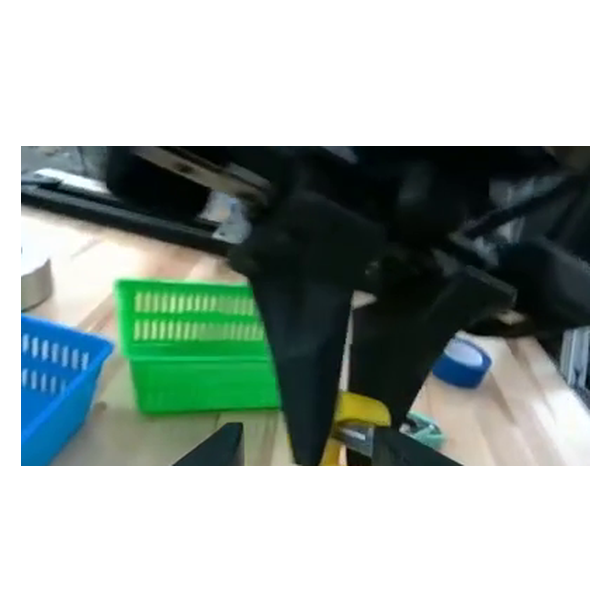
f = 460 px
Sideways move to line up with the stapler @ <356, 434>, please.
right by 0.7 in

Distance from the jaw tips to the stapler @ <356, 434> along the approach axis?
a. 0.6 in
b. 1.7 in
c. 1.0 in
c

